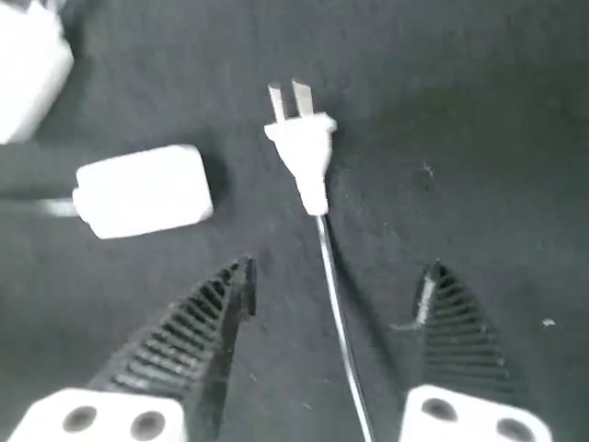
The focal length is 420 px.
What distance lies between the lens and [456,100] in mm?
160

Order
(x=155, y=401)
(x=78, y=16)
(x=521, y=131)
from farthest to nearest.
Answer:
1. (x=78, y=16)
2. (x=521, y=131)
3. (x=155, y=401)

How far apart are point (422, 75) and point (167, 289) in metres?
0.145

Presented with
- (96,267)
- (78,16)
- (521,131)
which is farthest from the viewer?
(96,267)

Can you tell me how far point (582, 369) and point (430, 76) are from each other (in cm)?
13.4

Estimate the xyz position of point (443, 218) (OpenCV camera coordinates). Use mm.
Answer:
(62, 2, 169)

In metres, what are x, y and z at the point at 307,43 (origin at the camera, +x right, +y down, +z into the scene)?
(0.007, -0.067, 0.165)

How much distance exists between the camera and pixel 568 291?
0.166m

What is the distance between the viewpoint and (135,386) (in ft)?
0.272

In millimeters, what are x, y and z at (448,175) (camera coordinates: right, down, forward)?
(63, -15, 165)

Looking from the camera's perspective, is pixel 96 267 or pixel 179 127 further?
pixel 96 267

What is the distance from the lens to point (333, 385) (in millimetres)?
192

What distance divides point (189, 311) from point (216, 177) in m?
0.089

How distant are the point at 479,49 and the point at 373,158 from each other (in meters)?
0.055

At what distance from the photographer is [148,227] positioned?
17.6 cm

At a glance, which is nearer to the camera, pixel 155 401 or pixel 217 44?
pixel 155 401

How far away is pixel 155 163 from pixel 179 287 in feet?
0.205

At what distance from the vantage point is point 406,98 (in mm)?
163

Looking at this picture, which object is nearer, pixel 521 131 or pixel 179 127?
pixel 521 131

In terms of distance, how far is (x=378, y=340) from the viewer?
0.184m

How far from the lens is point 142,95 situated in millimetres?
182

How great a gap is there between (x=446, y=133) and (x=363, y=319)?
85 millimetres

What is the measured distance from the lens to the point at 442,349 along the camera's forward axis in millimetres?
91
